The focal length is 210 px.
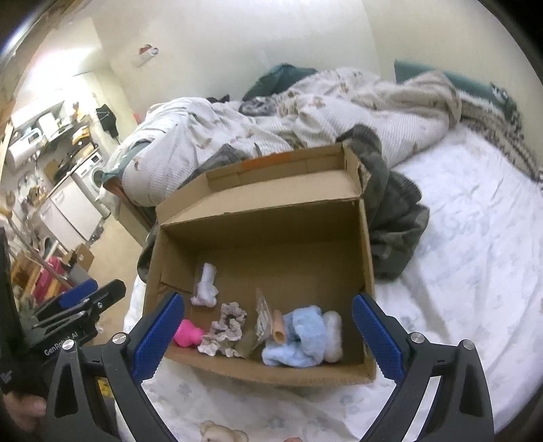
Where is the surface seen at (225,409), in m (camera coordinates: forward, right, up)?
(0.210, -0.061, -0.239)

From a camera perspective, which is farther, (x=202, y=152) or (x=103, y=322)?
(x=103, y=322)

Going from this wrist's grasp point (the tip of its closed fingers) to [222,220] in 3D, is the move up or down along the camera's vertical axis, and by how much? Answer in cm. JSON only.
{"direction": "up", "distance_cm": 5.6}

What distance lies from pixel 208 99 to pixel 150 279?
1.442 m

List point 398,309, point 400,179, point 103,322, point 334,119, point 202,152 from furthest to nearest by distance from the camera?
point 103,322, point 202,152, point 334,119, point 400,179, point 398,309

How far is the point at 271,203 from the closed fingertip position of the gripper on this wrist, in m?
0.137

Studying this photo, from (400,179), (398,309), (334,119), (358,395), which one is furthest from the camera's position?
(334,119)

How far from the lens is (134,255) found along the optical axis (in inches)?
54.26

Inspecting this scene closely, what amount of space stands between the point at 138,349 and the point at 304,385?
0.148m

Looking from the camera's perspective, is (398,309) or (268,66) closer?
(398,309)

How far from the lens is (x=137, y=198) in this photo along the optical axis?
1.692ft

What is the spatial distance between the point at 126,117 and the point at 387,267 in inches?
157.70

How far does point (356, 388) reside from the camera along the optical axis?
0.191 meters

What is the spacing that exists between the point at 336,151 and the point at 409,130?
1.067ft

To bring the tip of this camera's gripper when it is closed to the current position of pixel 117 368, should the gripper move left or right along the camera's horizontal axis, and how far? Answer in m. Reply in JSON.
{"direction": "left", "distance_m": 0.054}

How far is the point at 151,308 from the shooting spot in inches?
9.78

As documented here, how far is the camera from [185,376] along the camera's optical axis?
253 mm

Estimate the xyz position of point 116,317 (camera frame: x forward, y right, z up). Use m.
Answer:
(1.025, -1.015, -0.537)

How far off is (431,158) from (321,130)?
1.102ft

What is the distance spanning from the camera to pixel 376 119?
46.1 centimetres

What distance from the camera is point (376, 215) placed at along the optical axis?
10.74 inches

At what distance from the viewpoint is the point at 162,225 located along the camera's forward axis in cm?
28.9

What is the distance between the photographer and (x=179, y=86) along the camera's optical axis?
121.6cm

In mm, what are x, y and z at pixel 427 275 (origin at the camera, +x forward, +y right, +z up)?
(245, 237, -60)

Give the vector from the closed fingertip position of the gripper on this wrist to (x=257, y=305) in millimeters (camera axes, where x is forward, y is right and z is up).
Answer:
(166, -20, -66)

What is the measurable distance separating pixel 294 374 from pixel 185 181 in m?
0.452

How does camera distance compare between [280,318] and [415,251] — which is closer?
[280,318]
